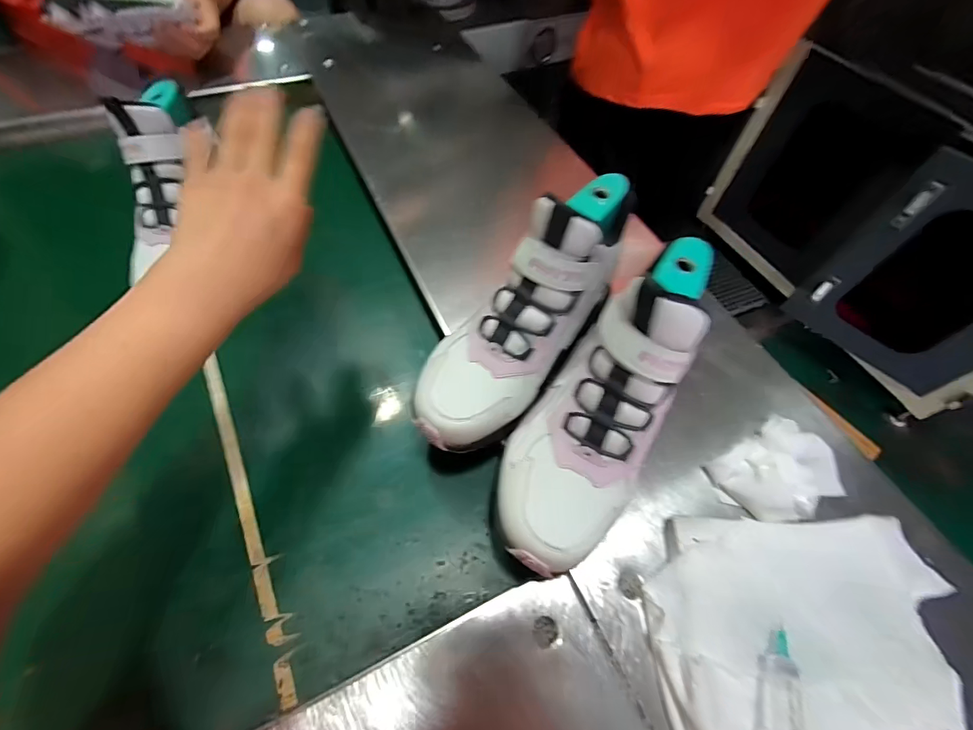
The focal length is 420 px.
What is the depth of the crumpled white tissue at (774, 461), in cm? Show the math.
Edge pixels: (730, 503), (820, 437)
Physical size across the line of sight ≈ 9.3 cm
Size in the image = sqrt((820 - 730)^2 + (503 - 437)^2) = 112 px
Depth = focal length * physical size / size in the image = 420 * 9.3 / 112 = 34.9 cm
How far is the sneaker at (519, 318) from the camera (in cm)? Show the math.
Edge pixels: (623, 175), (436, 447)
Physical size across the line of sight ≈ 25.1 cm
Size in the image = sqrt((623 - 436)^2 + (447 - 175)^2) = 330 px
Depth = focal length * physical size / size in the image = 420 * 25.1 / 330 = 31.9 cm
